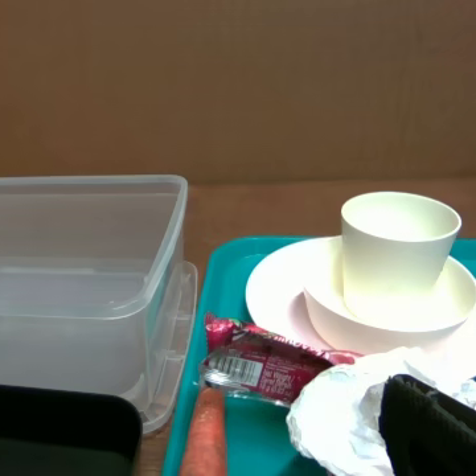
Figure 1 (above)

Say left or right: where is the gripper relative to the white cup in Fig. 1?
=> Left
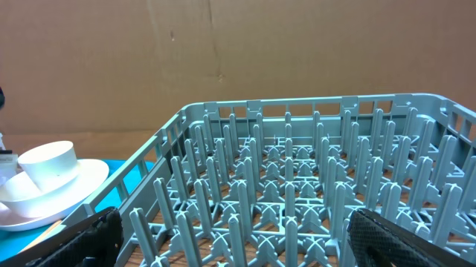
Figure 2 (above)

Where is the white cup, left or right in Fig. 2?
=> Left
